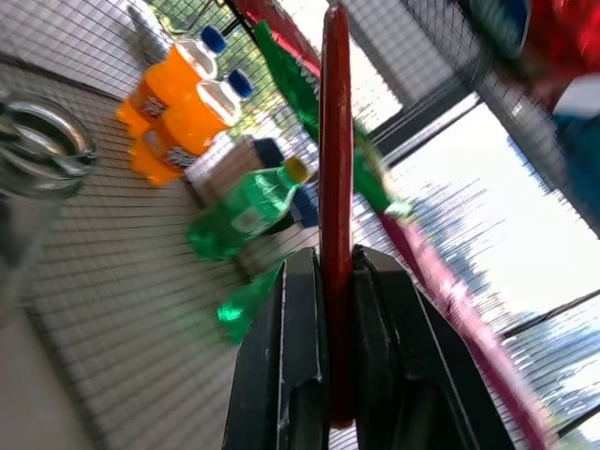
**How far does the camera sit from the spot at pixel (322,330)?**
66 millimetres

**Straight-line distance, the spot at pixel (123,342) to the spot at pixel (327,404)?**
254 millimetres

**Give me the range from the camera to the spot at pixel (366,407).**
63 millimetres

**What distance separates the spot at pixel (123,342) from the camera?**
270 millimetres

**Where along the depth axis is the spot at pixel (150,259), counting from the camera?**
344 millimetres

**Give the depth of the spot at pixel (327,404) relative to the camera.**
60 millimetres

